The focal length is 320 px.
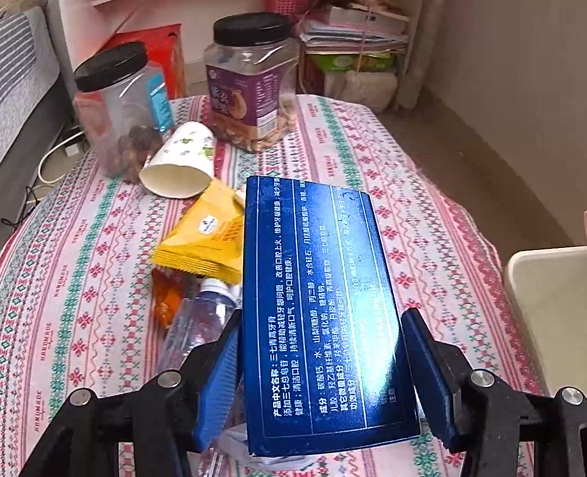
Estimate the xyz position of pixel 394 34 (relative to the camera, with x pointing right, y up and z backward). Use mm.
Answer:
(288, 614, -789)

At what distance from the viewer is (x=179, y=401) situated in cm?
7.1

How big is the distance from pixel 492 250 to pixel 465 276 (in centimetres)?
6.7

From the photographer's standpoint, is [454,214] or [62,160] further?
[62,160]

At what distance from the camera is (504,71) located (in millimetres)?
627

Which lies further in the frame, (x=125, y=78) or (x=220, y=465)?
(x=125, y=78)

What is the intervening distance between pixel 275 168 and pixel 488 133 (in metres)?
0.709

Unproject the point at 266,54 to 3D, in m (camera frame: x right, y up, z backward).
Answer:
(-0.035, 0.203, -0.315)

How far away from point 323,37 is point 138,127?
660mm

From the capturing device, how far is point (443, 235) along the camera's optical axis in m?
0.326

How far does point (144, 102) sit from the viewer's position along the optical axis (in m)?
0.324

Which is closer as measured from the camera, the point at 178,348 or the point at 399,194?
the point at 178,348

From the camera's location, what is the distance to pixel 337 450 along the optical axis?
83 mm

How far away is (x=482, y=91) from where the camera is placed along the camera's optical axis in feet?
2.386

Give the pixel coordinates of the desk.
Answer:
[70, 308]

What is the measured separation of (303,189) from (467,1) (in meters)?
0.981

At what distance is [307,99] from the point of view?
49.8 centimetres

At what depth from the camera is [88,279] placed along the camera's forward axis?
28.5 cm
